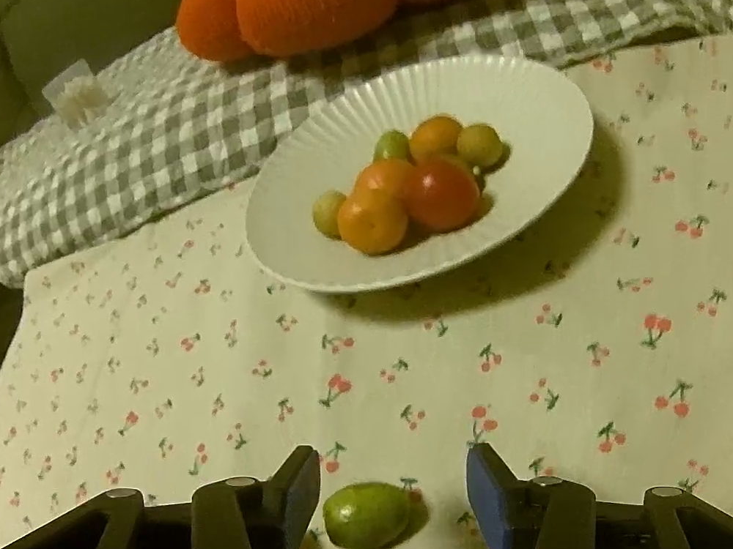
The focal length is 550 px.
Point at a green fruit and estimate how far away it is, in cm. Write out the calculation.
Position in the image: (366, 516)
Edges: (324, 517), (409, 517)
Size in pixels = 409 − 324 = 85 px
Real size ≈ 3.3 cm
Depth = focal length × real size ÷ size in pixels = 550 × 3.3 ÷ 85 = 21.4 cm
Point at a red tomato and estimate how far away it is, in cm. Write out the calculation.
Position in the image: (439, 195)
Edges: (408, 176), (474, 216)
Size in pixels = √((474 − 408)² + (216 − 176)²) = 77 px
Real size ≈ 4.0 cm
Depth = focal length × real size ÷ size in pixels = 550 × 4.0 ÷ 77 = 28.6 cm
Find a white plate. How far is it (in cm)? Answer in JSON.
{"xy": [529, 102], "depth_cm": 30.6}
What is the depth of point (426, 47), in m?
0.379
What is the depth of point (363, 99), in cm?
37.1
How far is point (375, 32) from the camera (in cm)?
40.0
